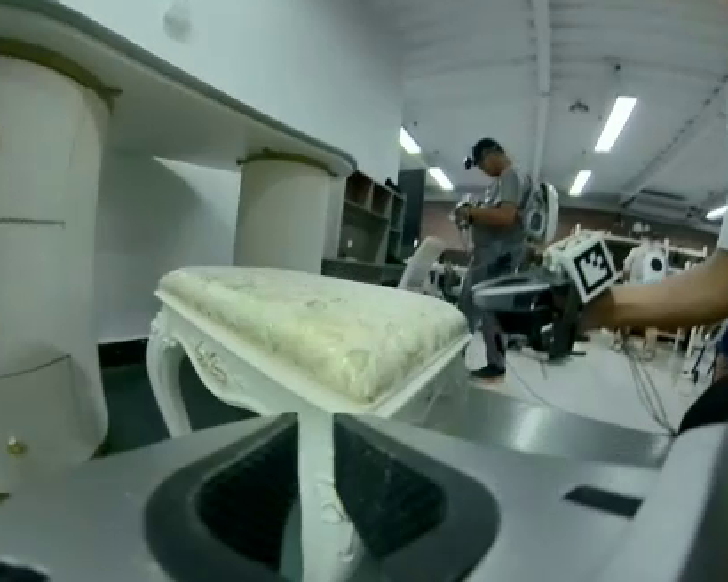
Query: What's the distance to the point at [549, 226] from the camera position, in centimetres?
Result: 157.0 centimetres
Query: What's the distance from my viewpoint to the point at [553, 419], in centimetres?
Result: 81.9 centimetres
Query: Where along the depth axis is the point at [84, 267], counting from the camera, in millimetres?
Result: 329 millimetres
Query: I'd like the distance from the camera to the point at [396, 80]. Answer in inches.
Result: 78.8 inches
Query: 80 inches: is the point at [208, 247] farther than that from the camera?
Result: no
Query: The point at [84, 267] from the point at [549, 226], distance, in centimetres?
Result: 214.3 centimetres
